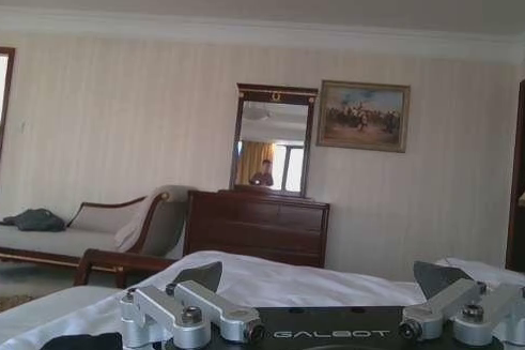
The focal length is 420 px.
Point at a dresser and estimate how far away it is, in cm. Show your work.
Location: (283, 229)
Edge pixels: (187, 220), (327, 233)
Span in pixels = √((327 - 187)² + (233 - 220)²) = 141 px
Physical span ≈ 112.1 cm
Distance = focal length · physical span / span in pixels = 420 · 112.1 / 141 = 333.9 cm
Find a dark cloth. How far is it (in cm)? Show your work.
Location: (41, 221)
Edge pixels: (3, 218), (63, 220)
Span in pixels = √((63 - 3)² + (220 - 218)²) = 60 px
Physical span ≈ 50.4 cm
Distance = focal length · physical span / span in pixels = 420 · 50.4 / 60 = 352.8 cm
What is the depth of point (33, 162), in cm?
399.5
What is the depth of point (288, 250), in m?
3.306
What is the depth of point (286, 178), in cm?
376.4
